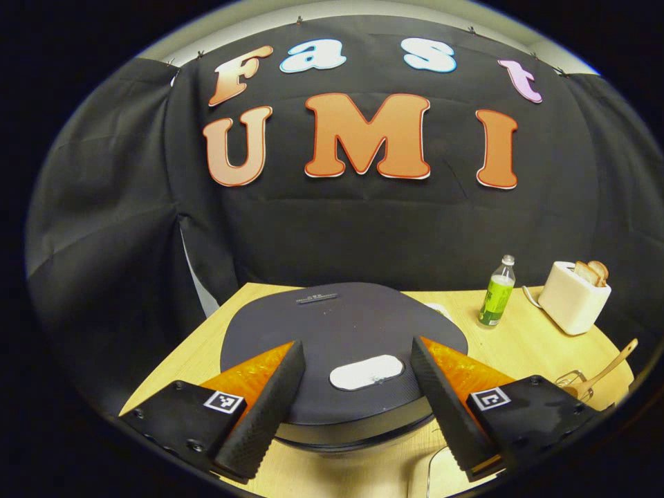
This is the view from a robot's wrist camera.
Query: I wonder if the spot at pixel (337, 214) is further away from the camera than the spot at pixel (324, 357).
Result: Yes.
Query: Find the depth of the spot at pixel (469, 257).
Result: 0.627 m.
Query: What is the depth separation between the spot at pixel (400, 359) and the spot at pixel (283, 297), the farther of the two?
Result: 0.124 m.
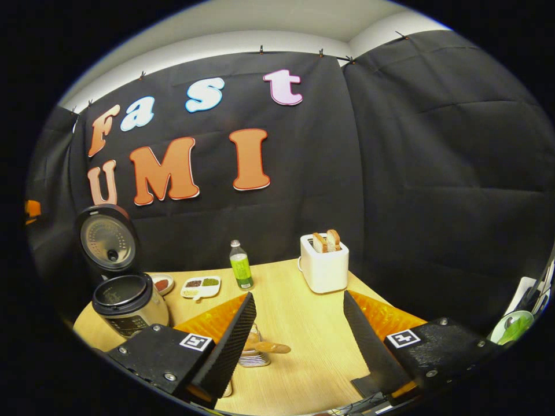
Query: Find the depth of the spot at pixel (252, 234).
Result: 0.846 m.
